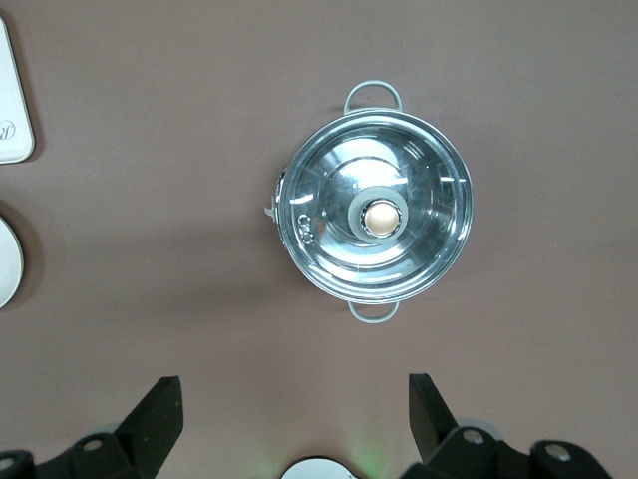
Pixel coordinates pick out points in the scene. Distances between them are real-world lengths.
Straight-line distance, the spot at pixel (156, 41) to the spot at pixel (117, 460): 23.6 inches.
Straight-line distance, the spot at pixel (86, 199) to the spot at pixel (593, 69): 31.1 inches.
Straight-line distance, the spot at pixel (331, 329) to the spot at pixel (468, 268): 9.6 inches.
The spot at pixel (155, 203) appears at a camera distance of 23.7 inches.
